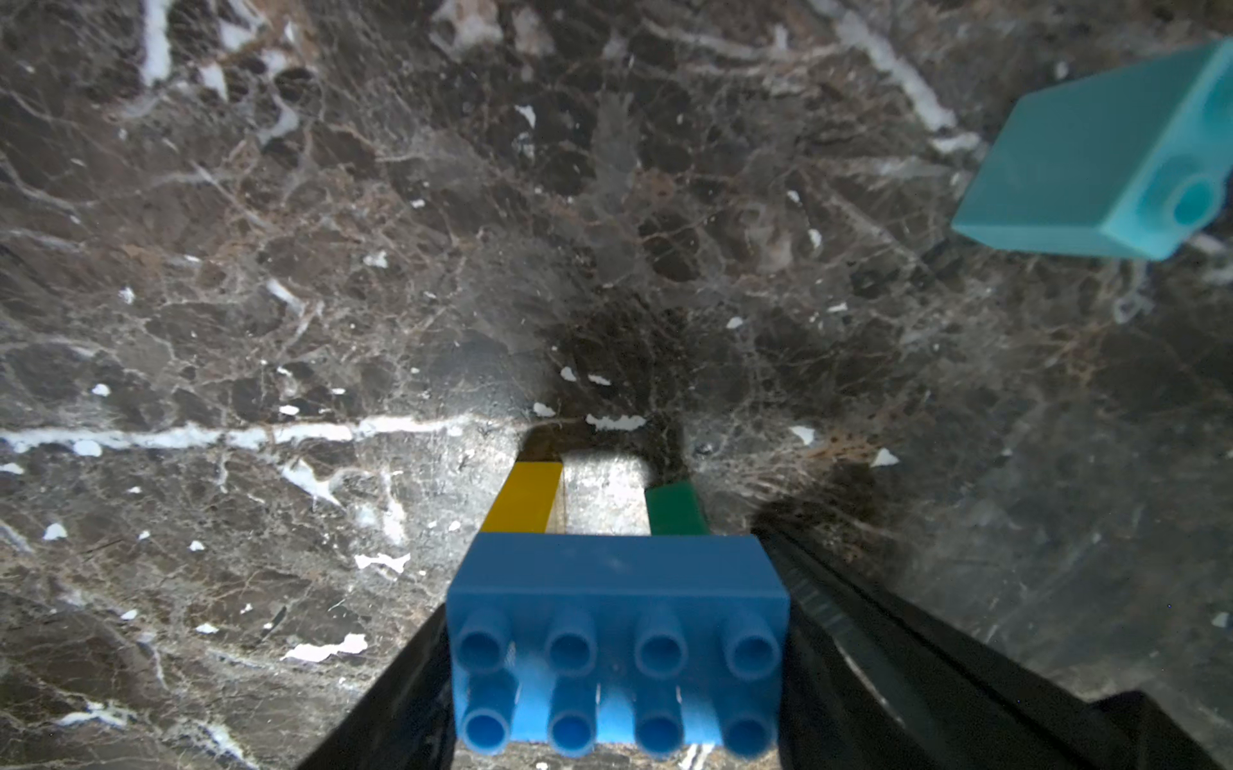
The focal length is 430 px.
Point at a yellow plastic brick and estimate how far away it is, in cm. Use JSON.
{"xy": [524, 500], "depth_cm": 11.5}
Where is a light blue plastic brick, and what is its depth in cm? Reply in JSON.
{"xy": [1093, 160], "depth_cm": 8.6}
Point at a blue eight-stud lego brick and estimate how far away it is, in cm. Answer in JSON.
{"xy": [618, 586], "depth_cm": 8.0}
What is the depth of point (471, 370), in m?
0.128
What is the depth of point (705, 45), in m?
0.104
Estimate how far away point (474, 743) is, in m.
0.079
